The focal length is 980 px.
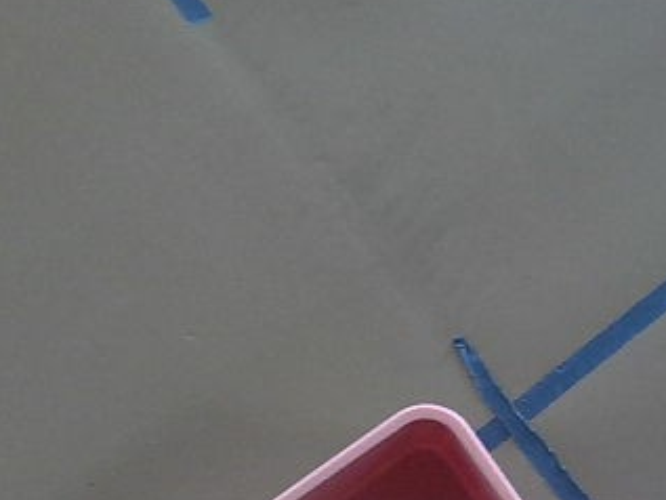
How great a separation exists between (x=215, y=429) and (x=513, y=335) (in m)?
0.122

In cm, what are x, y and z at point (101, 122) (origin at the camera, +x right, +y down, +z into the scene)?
(-9.3, -5.1, 41.1)

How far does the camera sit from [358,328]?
385mm

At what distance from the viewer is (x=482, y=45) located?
40.2cm

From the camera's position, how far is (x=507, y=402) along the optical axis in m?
0.374

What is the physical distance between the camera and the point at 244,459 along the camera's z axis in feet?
1.245

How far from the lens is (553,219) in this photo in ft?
1.266

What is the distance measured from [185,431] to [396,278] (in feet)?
0.333

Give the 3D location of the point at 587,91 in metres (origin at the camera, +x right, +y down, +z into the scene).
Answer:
(0.103, -0.065, 0.395)

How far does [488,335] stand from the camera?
0.380 m

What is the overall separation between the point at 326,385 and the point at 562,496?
0.331ft

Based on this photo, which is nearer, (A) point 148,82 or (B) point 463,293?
(B) point 463,293

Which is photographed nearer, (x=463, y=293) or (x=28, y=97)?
(x=463, y=293)

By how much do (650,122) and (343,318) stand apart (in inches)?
5.79

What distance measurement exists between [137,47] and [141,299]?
0.104 meters

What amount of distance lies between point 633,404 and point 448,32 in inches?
6.62

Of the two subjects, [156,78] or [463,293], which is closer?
[463,293]

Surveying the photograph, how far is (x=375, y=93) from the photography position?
1.321 feet

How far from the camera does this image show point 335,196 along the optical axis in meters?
0.396

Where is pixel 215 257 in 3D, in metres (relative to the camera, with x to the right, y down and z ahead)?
(-0.046, 0.003, 0.396)

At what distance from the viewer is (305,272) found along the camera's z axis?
391 millimetres
